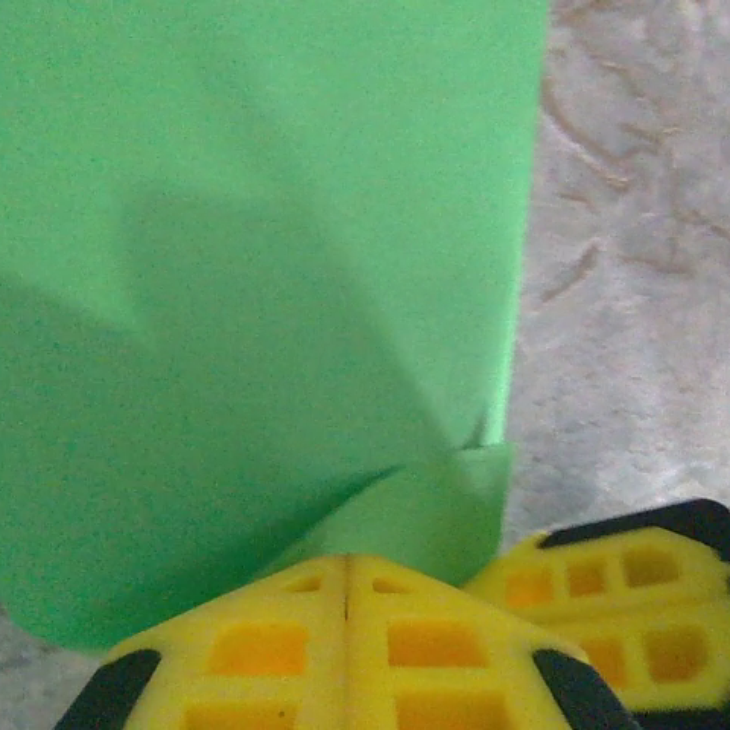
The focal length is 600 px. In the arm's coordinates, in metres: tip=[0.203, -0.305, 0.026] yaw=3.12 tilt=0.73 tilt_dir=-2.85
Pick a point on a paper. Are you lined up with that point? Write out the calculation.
Paper: at (221, 304)
Spot straight below the gripper: (306, 564)
Offset right in the image ≈ -0.013 m
Offset up in the image ≈ 0.045 m
Image right, in the arm's axes = (cos(yaw), sin(yaw)) = (cos(3.12), sin(3.12)) = (-1.000, 0.022)
Image up, in the arm's axes = (-sin(yaw), cos(yaw)) = (-0.022, -1.000)
Move = offset right · image right + offset up · image up = -0.013 · (-1.000, 0.022) + 0.045 · (-0.022, -1.000) = (0.012, -0.045) m
Goal = tip + move = (0.203, -0.305) + (0.012, -0.045) = (0.215, -0.350) m
Length of the move = √(0.012² + (-0.045)²) = 0.047 m
Lined up (within 0.02 m)? 0.047 ≥ 0.02, so no
